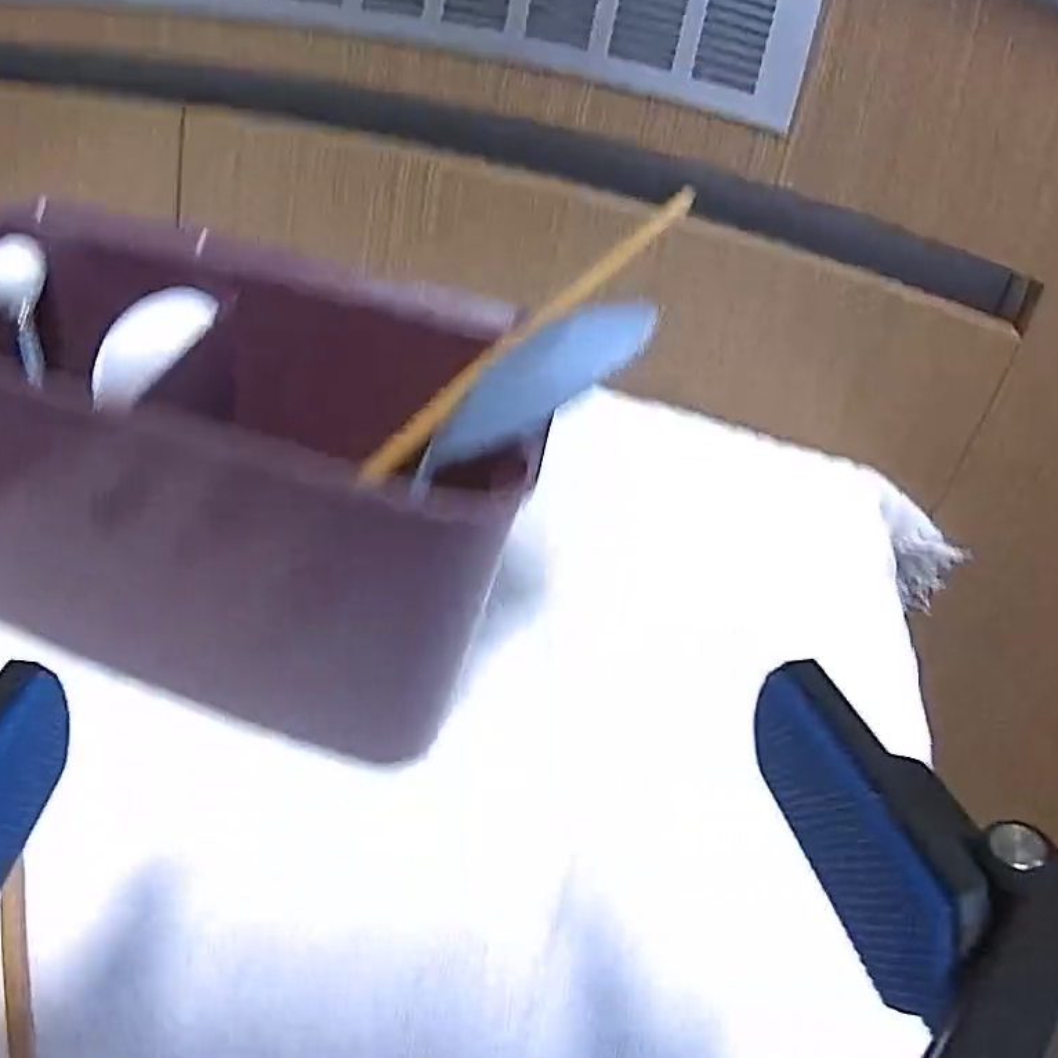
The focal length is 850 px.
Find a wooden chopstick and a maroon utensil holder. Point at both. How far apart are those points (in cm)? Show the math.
Wooden chopstick: at (388, 453), depth: about 22.8 cm
Maroon utensil holder: at (196, 542), depth: about 19.5 cm
Offset in the image plane: about 4.9 cm
Depth offset = 22.8 - 19.5 = 3.3 cm
Total distance = sqrt(offset in the image plane^2 + depth offset^2) = sqrt(4.9^2 + 3.3^2) = 5.9 cm
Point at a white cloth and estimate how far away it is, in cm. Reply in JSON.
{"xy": [526, 1003], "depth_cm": 17.5}
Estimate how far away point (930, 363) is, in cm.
36.5
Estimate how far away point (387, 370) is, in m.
0.243
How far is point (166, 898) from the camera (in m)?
0.186
